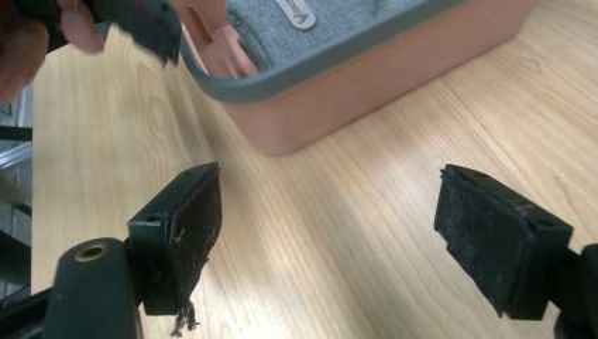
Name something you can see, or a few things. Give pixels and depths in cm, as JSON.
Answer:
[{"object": "grey mitten", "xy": [339, 17], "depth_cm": 20.2}]

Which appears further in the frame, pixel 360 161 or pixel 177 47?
pixel 360 161

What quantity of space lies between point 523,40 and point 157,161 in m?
0.315

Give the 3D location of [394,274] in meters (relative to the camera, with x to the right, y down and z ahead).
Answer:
(0.058, 0.063, 0.184)

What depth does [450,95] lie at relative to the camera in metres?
0.235

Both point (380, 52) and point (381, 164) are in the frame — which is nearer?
point (380, 52)

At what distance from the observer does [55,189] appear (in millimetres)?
257

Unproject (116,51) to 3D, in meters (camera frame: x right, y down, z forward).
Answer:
(-0.197, -0.127, 0.329)

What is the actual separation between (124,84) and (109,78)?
0.024 m

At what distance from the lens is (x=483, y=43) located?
23.0 cm

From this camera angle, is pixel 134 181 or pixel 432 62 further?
pixel 134 181

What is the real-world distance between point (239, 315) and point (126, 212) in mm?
121

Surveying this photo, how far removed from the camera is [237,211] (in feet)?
0.724

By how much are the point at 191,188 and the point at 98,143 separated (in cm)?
25.1

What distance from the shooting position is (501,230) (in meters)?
0.071

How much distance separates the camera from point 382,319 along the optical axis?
6.85 inches

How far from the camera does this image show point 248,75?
273 mm

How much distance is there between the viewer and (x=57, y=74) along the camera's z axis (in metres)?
0.330
